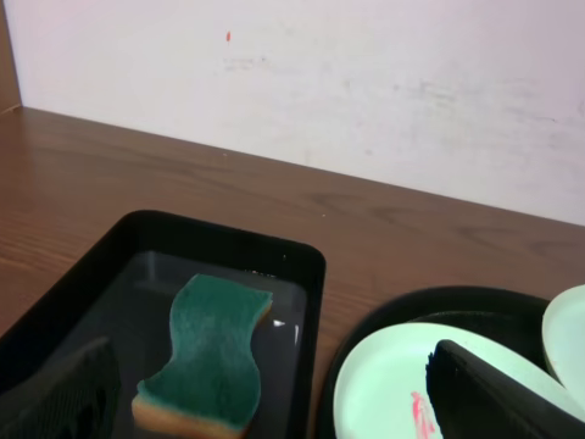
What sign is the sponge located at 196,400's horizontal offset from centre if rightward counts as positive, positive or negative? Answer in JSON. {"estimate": "negative"}
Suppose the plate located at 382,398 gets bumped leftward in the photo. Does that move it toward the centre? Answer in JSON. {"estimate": "yes"}
